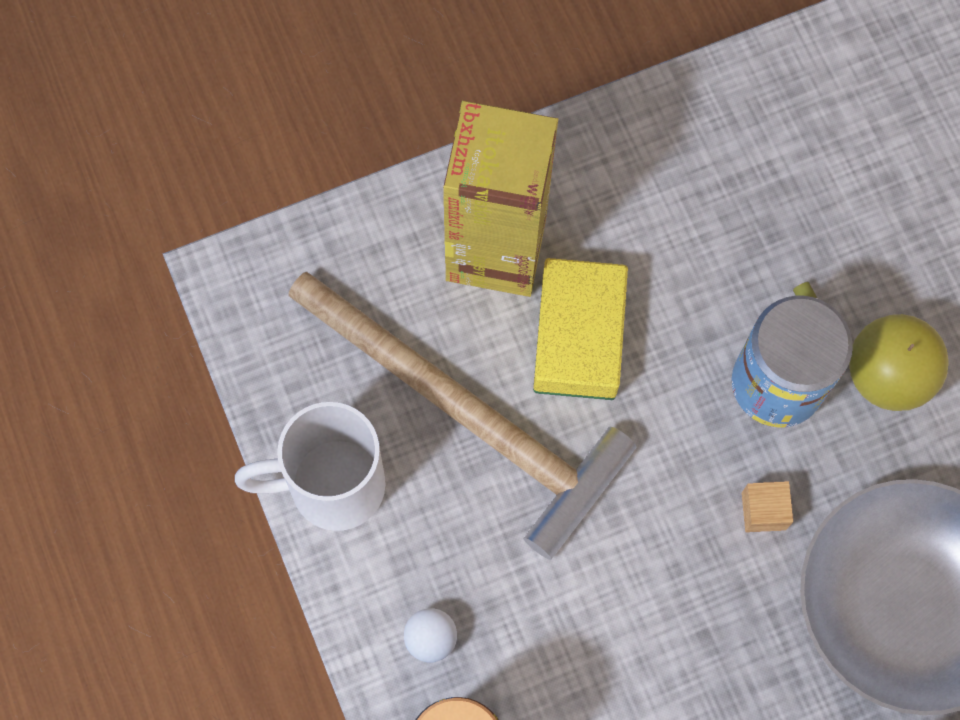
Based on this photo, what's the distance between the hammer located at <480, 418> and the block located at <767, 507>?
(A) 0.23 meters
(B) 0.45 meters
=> (A) 0.23 meters
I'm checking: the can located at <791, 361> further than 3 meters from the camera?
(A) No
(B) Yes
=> (A) No
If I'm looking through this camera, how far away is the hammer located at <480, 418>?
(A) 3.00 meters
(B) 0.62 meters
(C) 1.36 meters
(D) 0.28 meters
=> (C) 1.36 meters
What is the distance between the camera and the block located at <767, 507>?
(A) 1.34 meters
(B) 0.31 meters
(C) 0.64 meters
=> (A) 1.34 meters
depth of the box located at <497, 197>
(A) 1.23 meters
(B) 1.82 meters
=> (A) 1.23 meters
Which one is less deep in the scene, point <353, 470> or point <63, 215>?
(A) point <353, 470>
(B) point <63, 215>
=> (A) point <353, 470>
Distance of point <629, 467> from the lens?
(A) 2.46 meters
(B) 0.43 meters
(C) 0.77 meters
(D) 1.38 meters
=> (D) 1.38 meters
